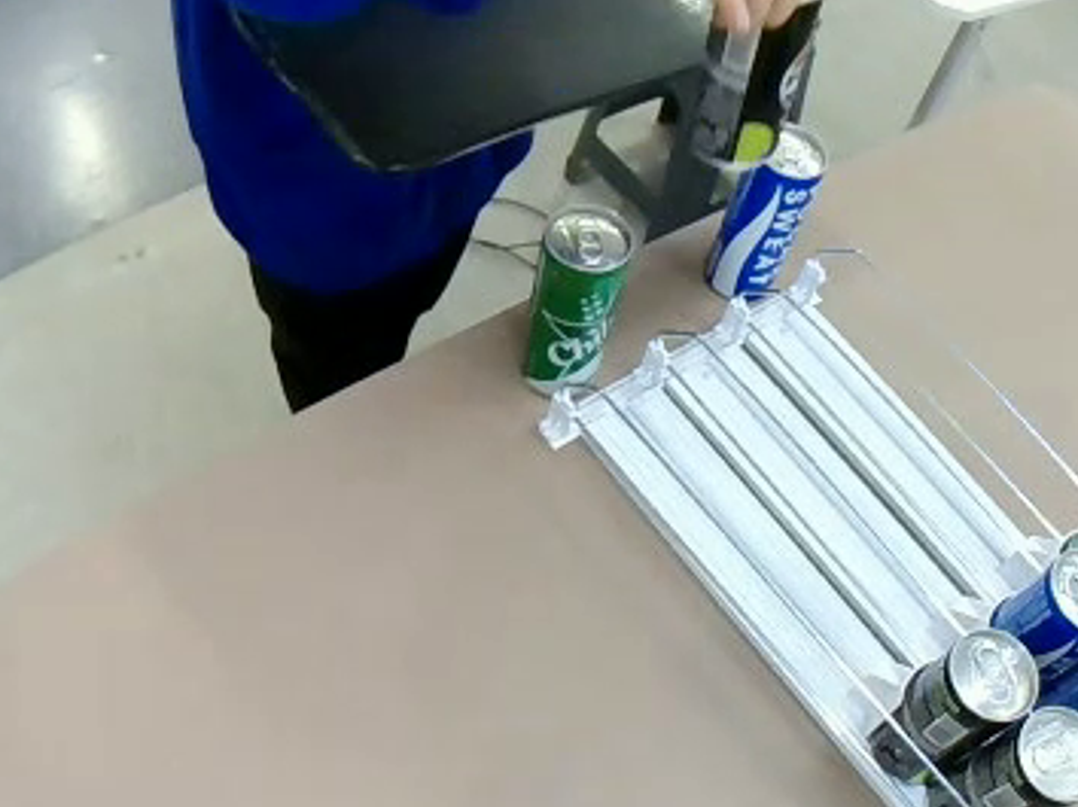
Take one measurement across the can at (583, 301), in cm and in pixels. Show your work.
Actual size ≈ 4.9 cm
Opposite edges: (534, 292), (615, 307)
Size in pixels = √((615 - 534)² + (307 - 292)²) = 82 px
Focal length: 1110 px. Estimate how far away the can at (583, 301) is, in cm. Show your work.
Depth = focal length × actual size / size in pixels = 1110 × 4.9 / 82 = 66.3 cm
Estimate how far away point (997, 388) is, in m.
0.816
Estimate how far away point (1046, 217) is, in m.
0.930
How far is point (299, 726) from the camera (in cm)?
57.7
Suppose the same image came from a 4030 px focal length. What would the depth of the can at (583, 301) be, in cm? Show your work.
Depth = focal length × actual size / size in pixels = 4030 × 4.9 / 82 = 240.8 cm
